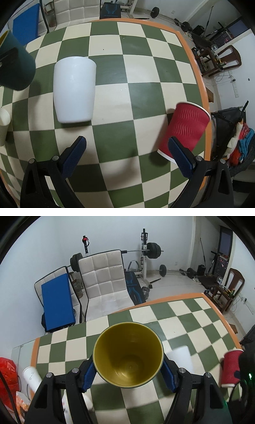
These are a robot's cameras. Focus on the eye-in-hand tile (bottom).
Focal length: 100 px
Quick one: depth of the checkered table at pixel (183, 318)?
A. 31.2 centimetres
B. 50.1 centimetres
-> A
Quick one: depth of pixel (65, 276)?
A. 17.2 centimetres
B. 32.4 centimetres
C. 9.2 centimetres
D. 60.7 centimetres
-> D
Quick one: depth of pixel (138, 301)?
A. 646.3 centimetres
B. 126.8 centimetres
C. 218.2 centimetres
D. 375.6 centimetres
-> B
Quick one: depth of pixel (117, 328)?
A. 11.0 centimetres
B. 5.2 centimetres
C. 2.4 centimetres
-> A
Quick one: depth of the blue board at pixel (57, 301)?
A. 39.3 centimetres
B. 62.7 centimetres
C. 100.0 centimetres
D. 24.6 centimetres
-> B
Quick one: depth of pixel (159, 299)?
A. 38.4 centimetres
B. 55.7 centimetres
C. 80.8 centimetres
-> A
